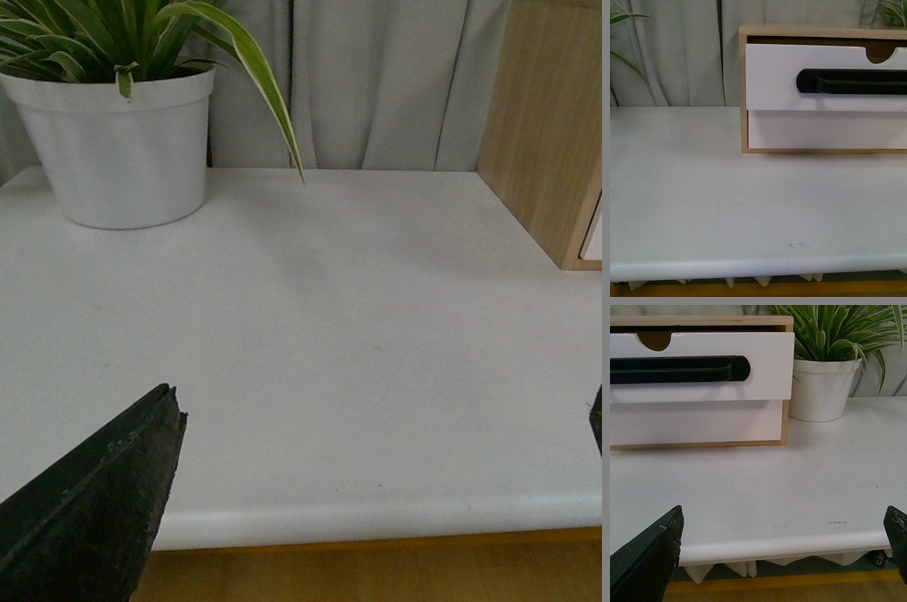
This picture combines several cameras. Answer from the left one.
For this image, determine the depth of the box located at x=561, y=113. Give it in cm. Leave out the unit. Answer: 42.8
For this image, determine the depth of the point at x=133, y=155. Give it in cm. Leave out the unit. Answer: 43.5
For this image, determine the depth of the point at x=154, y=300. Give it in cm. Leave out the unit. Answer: 38.9
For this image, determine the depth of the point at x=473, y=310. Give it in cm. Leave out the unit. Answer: 38.2
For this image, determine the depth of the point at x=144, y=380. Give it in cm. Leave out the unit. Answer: 31.3
